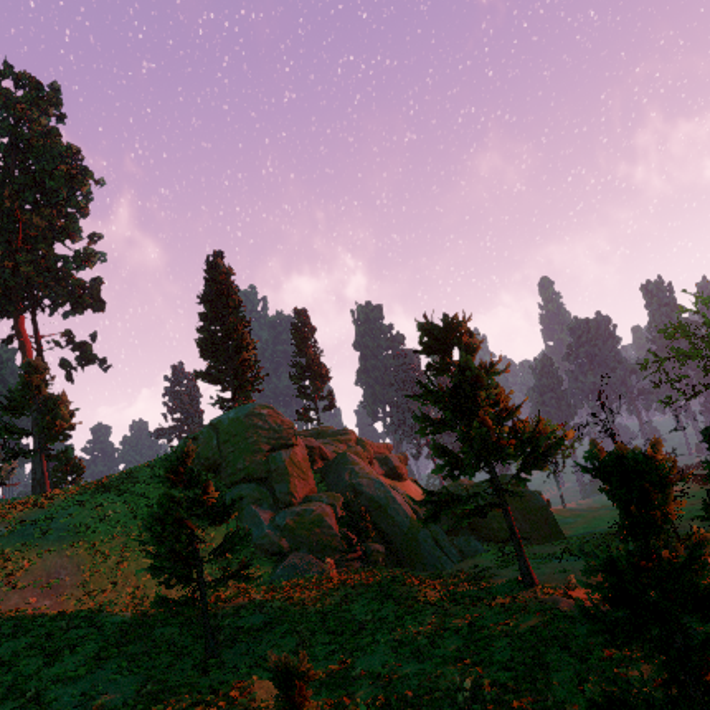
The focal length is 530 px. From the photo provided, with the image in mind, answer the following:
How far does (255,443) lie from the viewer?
31619 mm

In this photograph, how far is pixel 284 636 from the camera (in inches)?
651

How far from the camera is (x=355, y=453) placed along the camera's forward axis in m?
45.3

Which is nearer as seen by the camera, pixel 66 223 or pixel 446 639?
pixel 446 639

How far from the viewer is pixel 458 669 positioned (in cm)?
1366

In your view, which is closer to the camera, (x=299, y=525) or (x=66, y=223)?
(x=299, y=525)

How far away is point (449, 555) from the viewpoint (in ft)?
95.5

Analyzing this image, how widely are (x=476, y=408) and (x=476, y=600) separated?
684cm

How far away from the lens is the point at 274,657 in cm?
801

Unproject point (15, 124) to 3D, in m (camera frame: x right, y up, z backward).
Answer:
(-30.34, 20.62, -52.83)

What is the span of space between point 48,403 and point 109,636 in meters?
22.7

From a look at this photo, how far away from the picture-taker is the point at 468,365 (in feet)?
65.2

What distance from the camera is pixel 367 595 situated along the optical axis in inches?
758

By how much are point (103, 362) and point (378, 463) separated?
2683 cm

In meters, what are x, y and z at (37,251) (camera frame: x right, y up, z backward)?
(-27.62, 8.83, -50.45)

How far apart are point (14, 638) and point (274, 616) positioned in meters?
7.68

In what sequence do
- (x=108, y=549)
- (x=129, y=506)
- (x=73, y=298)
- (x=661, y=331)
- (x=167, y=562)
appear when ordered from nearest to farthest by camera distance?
(x=167, y=562) → (x=108, y=549) → (x=129, y=506) → (x=661, y=331) → (x=73, y=298)

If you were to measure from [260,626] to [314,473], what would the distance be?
734 inches

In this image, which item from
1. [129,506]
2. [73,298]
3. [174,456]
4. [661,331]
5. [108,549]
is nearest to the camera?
[174,456]

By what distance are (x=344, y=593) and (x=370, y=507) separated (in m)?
11.5

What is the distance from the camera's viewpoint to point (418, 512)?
102 feet

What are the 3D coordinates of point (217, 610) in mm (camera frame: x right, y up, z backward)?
(-4800, -9147, -18893)

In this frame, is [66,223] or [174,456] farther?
[66,223]
